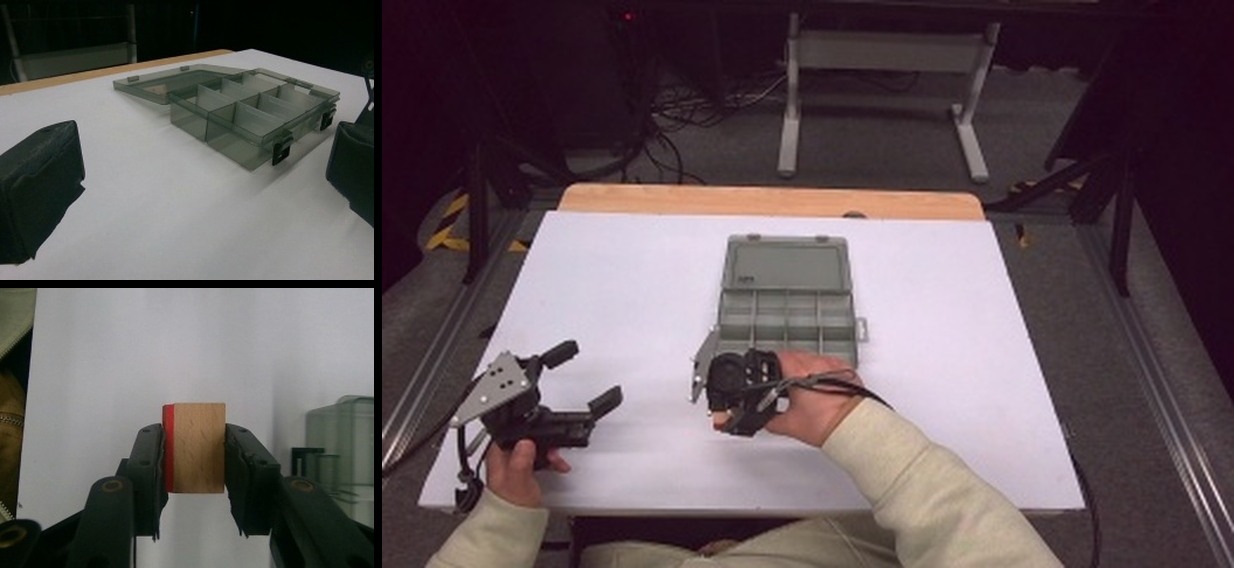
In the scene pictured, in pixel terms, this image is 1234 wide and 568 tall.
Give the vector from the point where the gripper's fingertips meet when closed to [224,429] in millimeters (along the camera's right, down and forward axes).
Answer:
(11, -6, -22)

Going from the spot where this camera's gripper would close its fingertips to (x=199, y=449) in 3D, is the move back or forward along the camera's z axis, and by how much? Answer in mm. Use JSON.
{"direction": "back", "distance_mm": 28}

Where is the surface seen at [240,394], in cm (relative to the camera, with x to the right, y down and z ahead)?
(3.3, -2.1, 16.4)

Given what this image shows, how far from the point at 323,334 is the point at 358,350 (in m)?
0.026

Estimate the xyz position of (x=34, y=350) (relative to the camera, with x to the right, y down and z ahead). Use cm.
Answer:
(-9.3, -4.8, 14.9)

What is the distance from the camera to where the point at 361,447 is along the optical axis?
172 mm

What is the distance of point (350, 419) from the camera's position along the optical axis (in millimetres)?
129

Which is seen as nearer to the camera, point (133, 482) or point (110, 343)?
point (133, 482)

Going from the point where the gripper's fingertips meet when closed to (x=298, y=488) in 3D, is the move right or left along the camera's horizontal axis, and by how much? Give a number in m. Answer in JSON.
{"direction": "right", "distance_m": 0.027}

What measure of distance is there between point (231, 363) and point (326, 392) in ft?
0.218

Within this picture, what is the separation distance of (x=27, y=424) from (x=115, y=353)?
2.67 inches

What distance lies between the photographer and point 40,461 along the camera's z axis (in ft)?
0.477

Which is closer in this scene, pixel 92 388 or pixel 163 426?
pixel 163 426

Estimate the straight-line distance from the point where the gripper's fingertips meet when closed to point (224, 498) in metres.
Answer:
0.063

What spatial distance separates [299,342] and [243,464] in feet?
0.432

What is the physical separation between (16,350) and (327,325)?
231mm

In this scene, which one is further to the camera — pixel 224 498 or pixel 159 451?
pixel 224 498

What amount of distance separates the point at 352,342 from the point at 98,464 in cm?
18.4

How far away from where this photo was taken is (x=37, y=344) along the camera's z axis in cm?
14.9

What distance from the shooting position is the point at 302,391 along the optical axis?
0.556 ft

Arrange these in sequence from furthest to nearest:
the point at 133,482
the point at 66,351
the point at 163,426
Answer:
the point at 66,351
the point at 163,426
the point at 133,482

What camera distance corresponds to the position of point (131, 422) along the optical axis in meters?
0.154

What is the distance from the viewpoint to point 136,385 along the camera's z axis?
155 mm

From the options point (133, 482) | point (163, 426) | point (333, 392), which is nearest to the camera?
point (133, 482)

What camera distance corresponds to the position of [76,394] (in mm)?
150

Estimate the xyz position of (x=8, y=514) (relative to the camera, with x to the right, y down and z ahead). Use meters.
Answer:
(-0.117, 0.057, 0.158)

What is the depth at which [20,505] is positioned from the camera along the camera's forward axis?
14.2 centimetres
